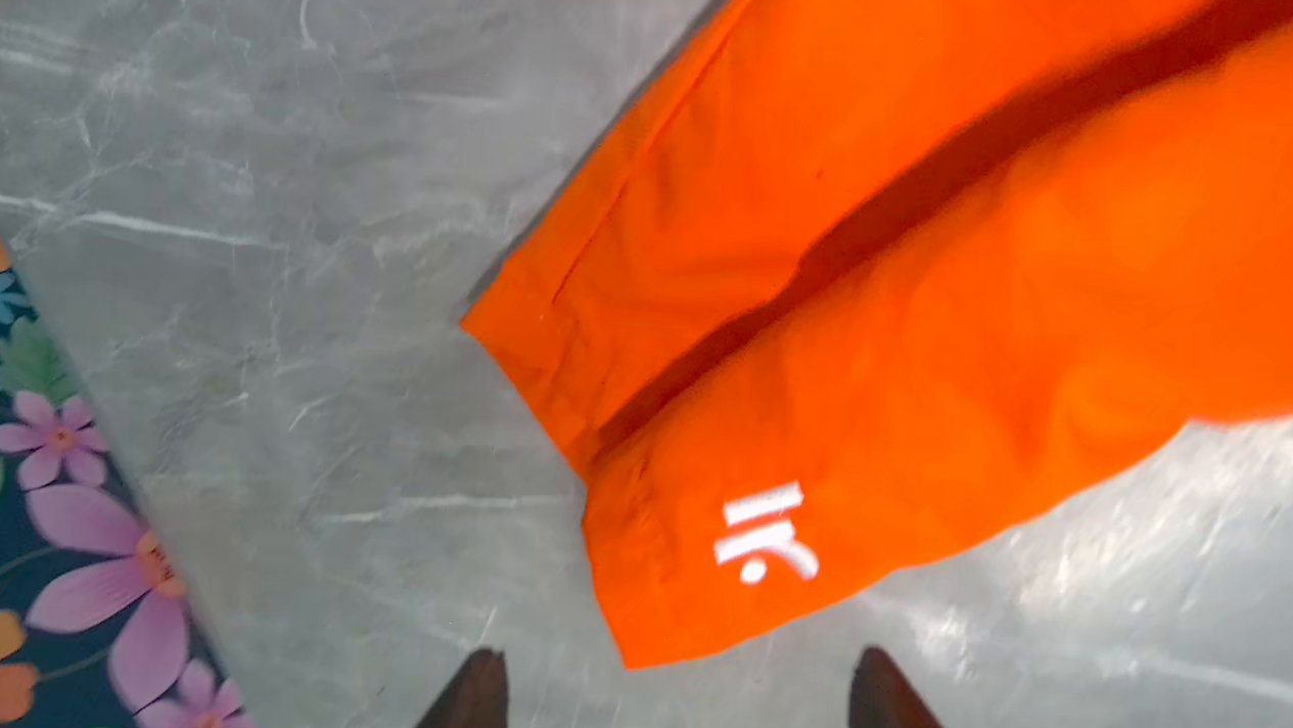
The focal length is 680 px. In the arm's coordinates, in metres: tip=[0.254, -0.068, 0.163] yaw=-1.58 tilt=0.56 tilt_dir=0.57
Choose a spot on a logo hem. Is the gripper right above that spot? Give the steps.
Logo hem: at (764, 543)
Where the gripper would land: (800, 481)
Offset right in the picture: about -0.011 m
Offset up in the picture: about -0.018 m
Picture right, in the arm's axes = (cos(yaw), sin(yaw)) = (cos(-1.58), sin(-1.58)) = (-0.009, -1.000)
Picture up, in the arm's axes = (-sin(yaw), cos(yaw)) = (1.000, -0.009)
Move = offset right * picture right + offset up * picture up = -0.011 * (-0.009, -1.000) + (-0.018) * (1.000, -0.009) = (-0.018, 0.011) m
Goal = tip + move = (0.254, -0.068) + (-0.018, 0.011) = (0.236, -0.057) m
Distance to move = sqrt((-0.018)^2 + 0.011^2) = 0.021 m
Lined up (within 0.02 m)? 0.021 >= 0.02, so no
